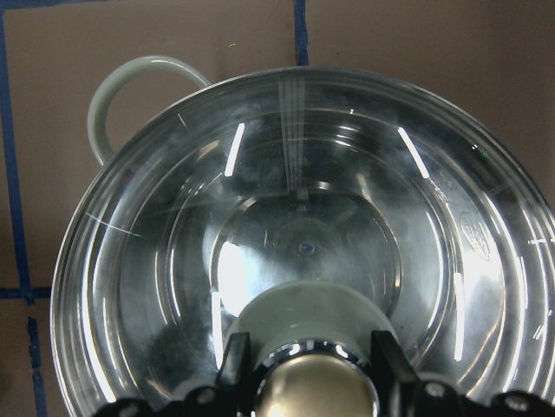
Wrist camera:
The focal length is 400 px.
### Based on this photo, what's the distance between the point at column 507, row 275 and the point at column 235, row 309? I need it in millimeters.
~174 mm

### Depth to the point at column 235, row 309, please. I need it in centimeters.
The camera is 28.6 cm from the point at column 235, row 309.

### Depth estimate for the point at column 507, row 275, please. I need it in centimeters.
Its depth is about 20.2 cm.

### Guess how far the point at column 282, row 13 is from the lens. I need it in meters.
Somewhere near 0.305 m.

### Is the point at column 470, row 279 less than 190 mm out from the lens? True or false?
False.

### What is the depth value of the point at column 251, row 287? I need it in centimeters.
Its depth is about 28.5 cm.

